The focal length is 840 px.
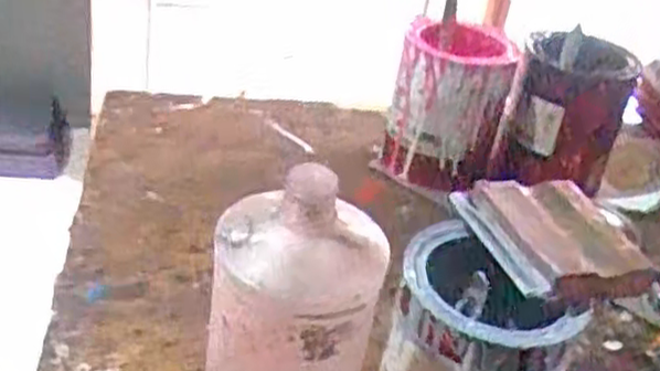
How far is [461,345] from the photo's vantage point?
1.546 ft

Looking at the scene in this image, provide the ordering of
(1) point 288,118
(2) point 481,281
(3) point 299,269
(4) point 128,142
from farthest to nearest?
(1) point 288,118 → (4) point 128,142 → (2) point 481,281 → (3) point 299,269

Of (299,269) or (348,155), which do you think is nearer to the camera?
(299,269)

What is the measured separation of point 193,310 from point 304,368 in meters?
0.262

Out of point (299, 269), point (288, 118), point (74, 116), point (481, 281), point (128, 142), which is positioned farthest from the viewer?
point (74, 116)

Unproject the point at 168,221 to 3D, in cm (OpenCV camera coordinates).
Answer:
(-14.4, 3.2, 74.3)

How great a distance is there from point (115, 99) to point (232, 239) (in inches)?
22.13

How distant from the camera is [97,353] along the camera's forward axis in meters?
0.589

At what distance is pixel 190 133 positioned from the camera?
2.891ft

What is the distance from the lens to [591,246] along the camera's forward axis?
518mm

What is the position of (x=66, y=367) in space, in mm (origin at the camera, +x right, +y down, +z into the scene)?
(-183, 126, 576)

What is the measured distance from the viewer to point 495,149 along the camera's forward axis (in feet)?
2.817

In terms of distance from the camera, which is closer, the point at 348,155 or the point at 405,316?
the point at 405,316

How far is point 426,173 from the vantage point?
2.765 feet

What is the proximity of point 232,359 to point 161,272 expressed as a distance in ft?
0.968

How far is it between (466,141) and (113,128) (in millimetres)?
375

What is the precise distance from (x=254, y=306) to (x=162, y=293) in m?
0.300

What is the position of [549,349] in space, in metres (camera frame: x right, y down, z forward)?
(0.121, 0.091, 0.473)

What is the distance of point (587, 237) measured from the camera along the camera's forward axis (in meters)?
0.526

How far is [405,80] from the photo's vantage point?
810 mm

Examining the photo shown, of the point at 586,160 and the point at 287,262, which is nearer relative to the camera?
the point at 287,262

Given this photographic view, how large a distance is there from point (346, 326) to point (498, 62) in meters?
0.459

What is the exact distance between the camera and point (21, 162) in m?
1.833
